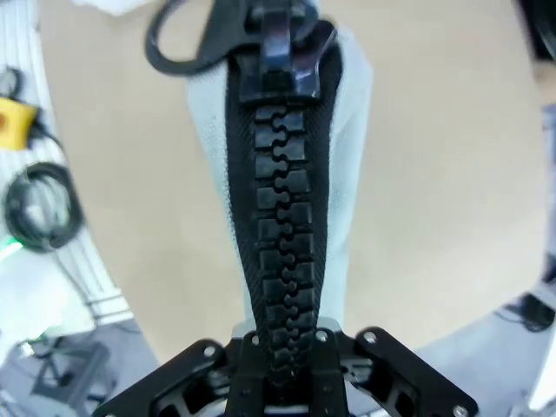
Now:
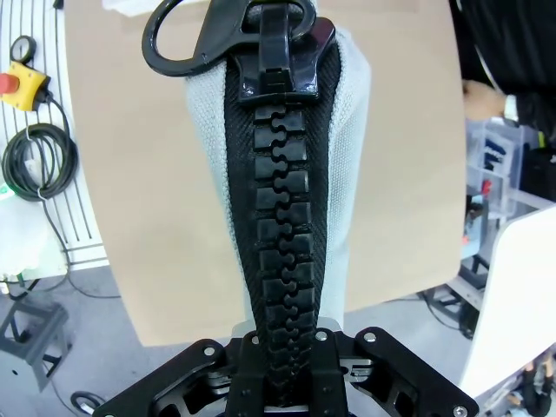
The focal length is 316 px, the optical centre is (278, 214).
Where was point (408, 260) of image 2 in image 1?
[491, 270]
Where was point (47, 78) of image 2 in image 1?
[39, 110]
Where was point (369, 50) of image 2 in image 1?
[424, 22]
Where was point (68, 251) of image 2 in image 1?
[92, 303]
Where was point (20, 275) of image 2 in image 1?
[43, 335]
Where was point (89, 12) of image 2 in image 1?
[68, 21]
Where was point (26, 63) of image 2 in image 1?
[14, 97]
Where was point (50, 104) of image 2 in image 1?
[46, 139]
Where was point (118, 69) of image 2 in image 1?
[112, 83]
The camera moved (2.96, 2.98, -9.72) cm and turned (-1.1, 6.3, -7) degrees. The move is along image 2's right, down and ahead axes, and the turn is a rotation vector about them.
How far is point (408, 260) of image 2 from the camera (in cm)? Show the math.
Match in image 1: (491, 270)
Lens distortion: too large to triangulate
Depth by eye ≈ 51.0 cm
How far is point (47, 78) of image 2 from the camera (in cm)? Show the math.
Match in image 1: (39, 110)
Lens distortion: too large to triangulate
Depth by eye ≈ 42.6 cm
